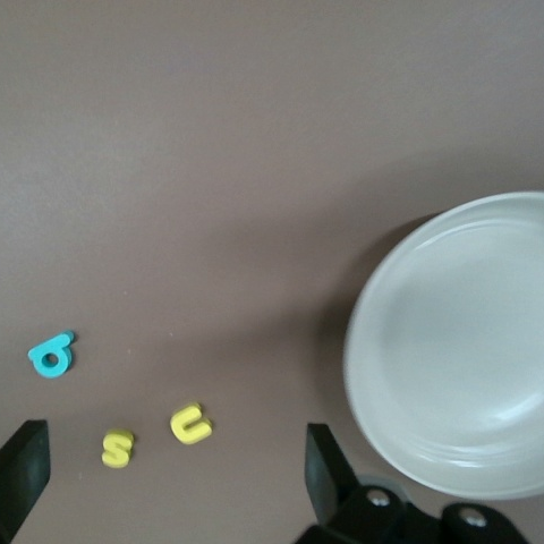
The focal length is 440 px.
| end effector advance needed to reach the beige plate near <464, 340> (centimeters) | 12.0 |
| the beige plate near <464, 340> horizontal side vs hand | right |
